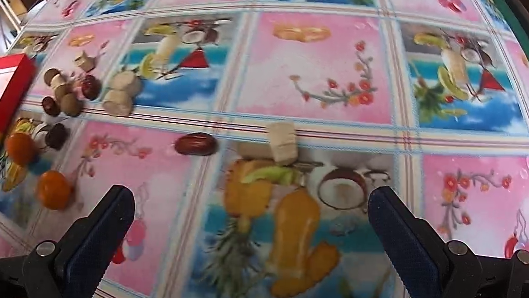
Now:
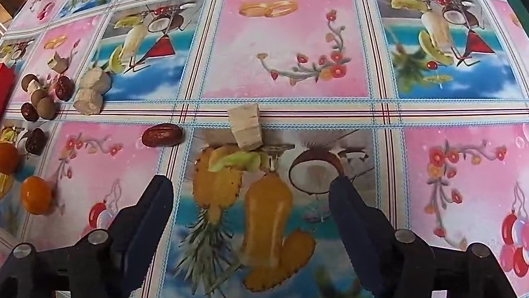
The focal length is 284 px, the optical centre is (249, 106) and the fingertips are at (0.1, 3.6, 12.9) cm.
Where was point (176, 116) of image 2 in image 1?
[209, 127]
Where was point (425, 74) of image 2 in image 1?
[443, 106]
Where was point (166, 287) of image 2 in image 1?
[190, 292]
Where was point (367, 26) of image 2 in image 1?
[392, 58]
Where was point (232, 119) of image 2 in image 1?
[270, 135]
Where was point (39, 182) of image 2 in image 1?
[58, 177]
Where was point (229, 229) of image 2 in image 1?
[258, 238]
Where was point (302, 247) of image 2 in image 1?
[326, 258]
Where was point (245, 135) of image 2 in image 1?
[282, 150]
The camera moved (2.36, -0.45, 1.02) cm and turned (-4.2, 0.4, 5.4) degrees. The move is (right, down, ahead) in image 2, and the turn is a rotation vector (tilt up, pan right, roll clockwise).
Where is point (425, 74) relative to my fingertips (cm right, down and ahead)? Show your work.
Match in image 1: (443, 106)
Lens distortion: too large to triangulate
Depth by eye ≈ 18.3 cm
Right of the camera ≈ 13.2 cm
Down from the camera ≈ -2.4 cm
Offset = (right, down, depth) − fingertips = (13.2, -2.4, 18.3) − (0.1, 3.6, 12.9) = (13.1, -6.0, 5.4) cm
Between the fingers? no
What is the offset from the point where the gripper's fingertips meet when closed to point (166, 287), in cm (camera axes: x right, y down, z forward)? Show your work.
Match in image 1: (190, 292)
Lens distortion: too large to triangulate
Depth by eye ≈ 14.3 cm
Right of the camera ≈ -5.1 cm
Down from the camera ≈ 11.1 cm
Offset = (right, down, depth) − fingertips = (-5.1, 11.1, 14.3) − (0.1, 3.6, 12.9) = (-5.2, 7.5, 1.4) cm
Between the fingers? no
